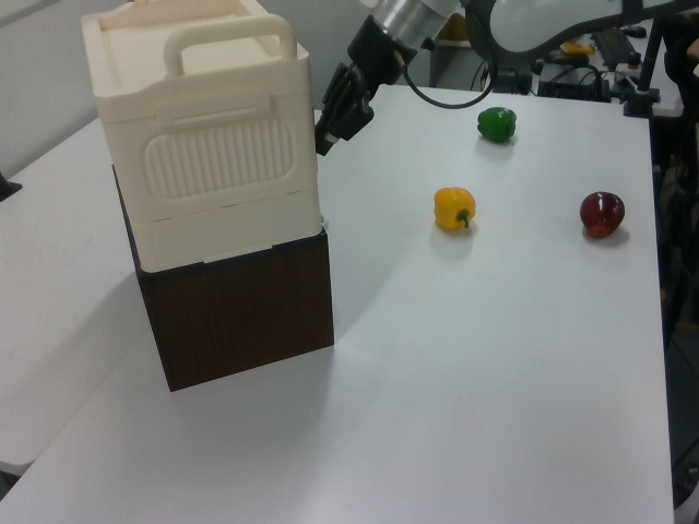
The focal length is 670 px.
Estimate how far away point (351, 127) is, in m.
0.835
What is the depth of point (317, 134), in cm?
91.4
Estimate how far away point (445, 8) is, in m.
0.771
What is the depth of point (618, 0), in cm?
67.9
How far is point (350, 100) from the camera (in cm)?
84.0
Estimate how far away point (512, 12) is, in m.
0.674
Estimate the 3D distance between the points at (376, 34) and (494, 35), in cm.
16.1
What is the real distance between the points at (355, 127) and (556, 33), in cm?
26.1
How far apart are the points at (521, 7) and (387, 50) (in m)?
0.179
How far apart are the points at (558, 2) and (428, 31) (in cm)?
16.1
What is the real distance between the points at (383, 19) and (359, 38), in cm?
4.5
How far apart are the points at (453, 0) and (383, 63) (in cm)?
10.7
